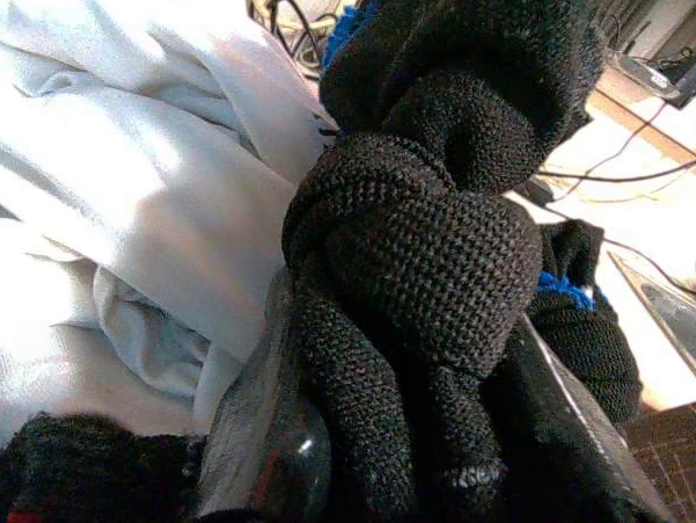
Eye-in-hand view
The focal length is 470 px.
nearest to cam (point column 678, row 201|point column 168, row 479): point column 168, row 479
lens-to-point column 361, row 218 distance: 7 cm
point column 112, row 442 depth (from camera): 7 cm
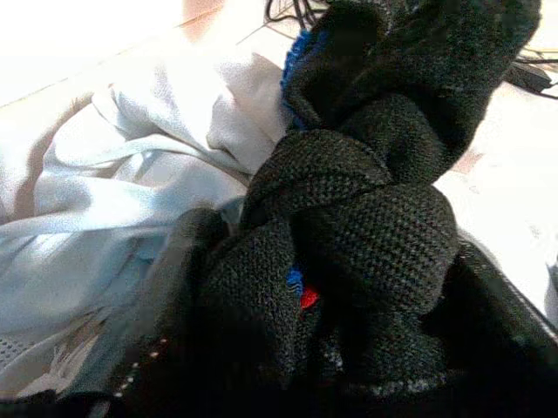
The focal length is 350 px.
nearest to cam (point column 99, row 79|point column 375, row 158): point column 375, row 158
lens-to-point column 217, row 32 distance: 34 cm
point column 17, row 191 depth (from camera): 17 cm
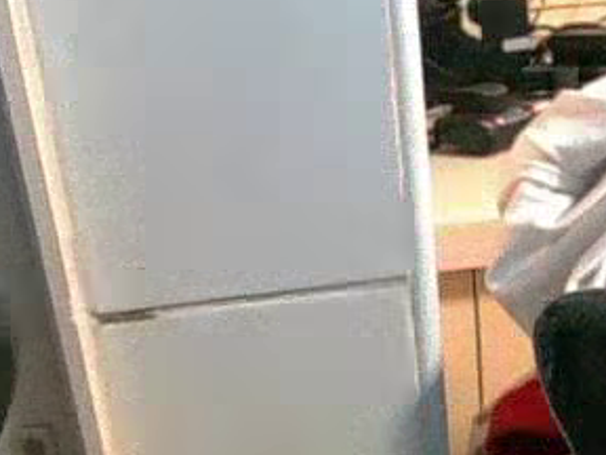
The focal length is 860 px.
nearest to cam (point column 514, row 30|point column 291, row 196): point column 291, row 196
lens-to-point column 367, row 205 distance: 33 cm
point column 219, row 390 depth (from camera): 34 cm
